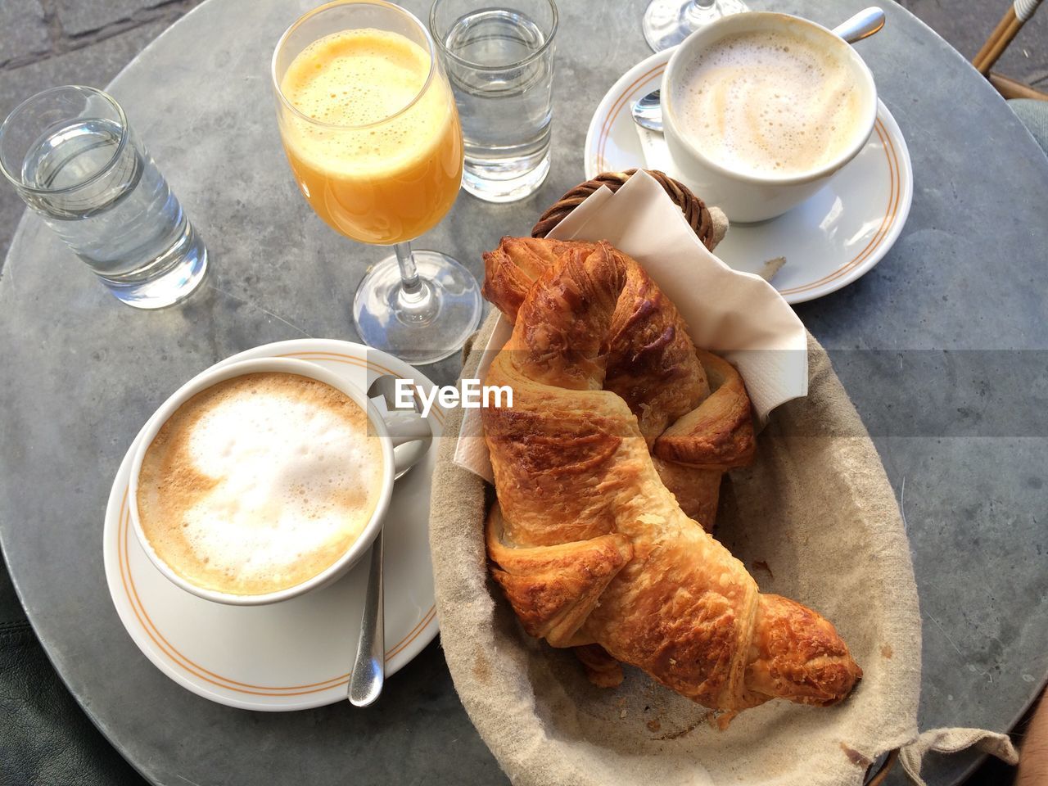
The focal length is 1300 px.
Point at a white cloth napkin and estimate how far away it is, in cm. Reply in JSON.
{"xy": [694, 295], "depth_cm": 51.5}
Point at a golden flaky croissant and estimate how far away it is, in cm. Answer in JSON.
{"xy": [617, 498], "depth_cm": 47.1}
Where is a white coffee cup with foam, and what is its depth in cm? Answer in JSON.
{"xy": [265, 479], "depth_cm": 52.1}
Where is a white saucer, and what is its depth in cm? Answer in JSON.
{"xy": [299, 625], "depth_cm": 53.2}
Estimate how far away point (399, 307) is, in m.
0.623
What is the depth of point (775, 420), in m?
0.520
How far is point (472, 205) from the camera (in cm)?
63.6
